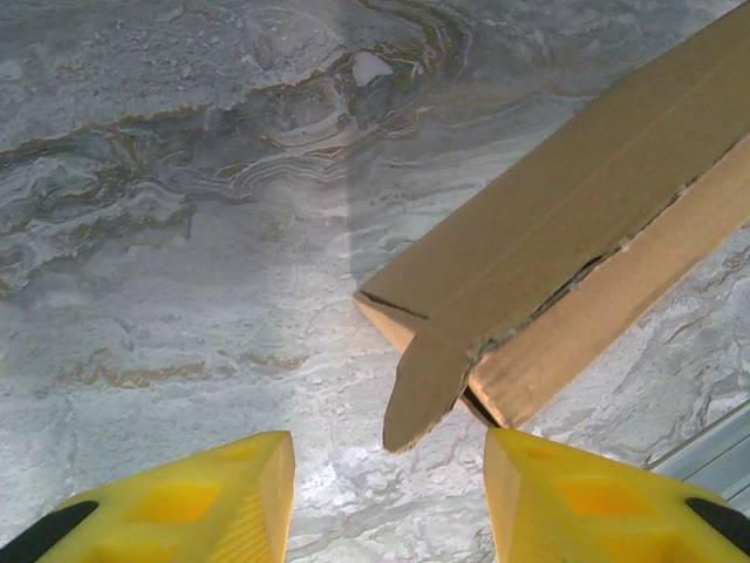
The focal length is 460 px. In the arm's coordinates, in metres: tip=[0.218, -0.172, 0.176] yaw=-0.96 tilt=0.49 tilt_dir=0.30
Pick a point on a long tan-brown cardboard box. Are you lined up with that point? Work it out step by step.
Long tan-brown cardboard box: at (563, 246)
Going straight down, the gripper lands at: (339, 351)
Offset right in the image ≈ 0.051 m
Offset up in the image ≈ 0.045 m
Image right, in the arm's axes = (cos(yaw), sin(yaw)) = (cos(-0.96), sin(-0.96)) = (0.574, -0.819)
Image up, in the arm's axes = (-sin(yaw), cos(yaw)) = (0.819, 0.574)
Move = offset right × image right + offset up × image up = 0.051 × (0.574, -0.819) + 0.045 × (0.819, 0.574) = (0.066, -0.016) m
Target = tip + move = (0.218, -0.172) + (0.066, -0.016) = (0.284, -0.188) m
Distance to move = √(0.066² + (-0.016)²) = 0.068 m
Lined up (within 0.02 m)? 0.068 ≥ 0.02, so no
